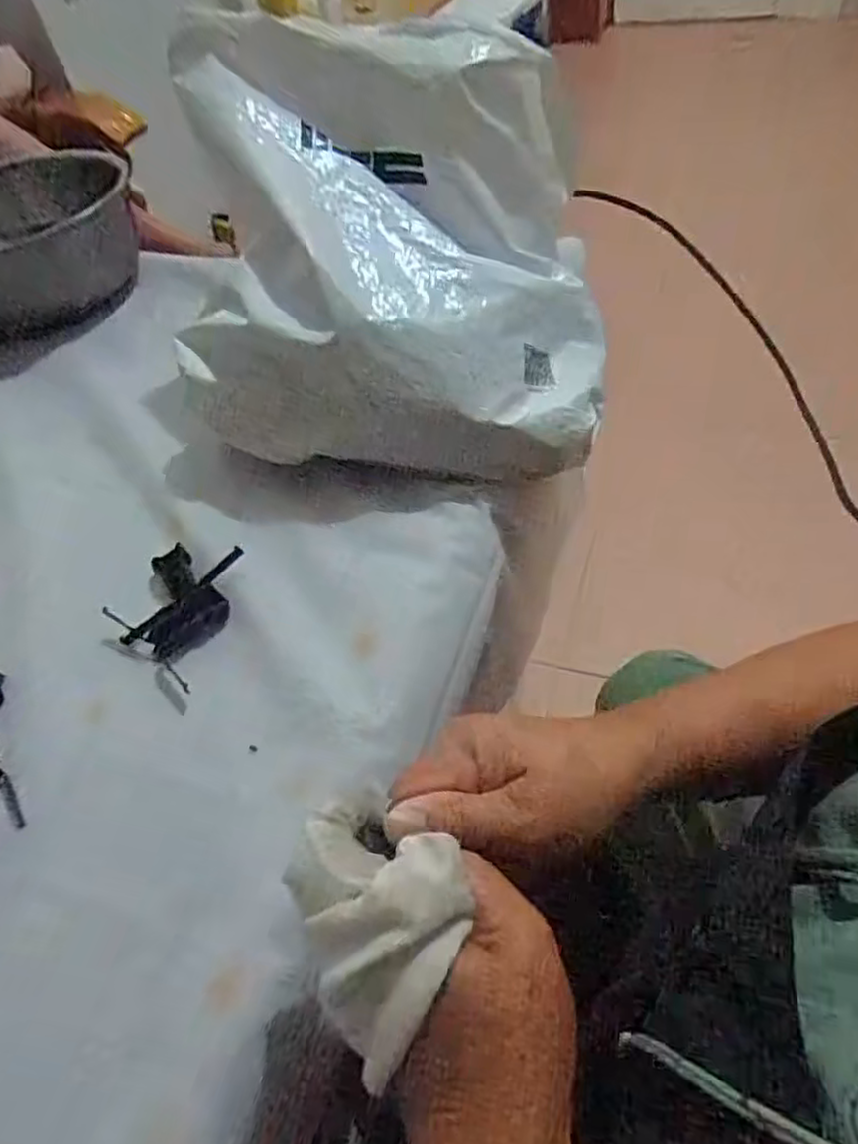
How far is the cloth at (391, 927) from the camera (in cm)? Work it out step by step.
Opposite edges: (371, 795), (371, 1097)
Real size ≈ 9.7 cm
Size in the image = 1097 - 795 = 302 px
Focal length ≈ 690 px
Distance = focal length · real size / size in the image = 690 · 9.7 / 302 = 22.2 cm
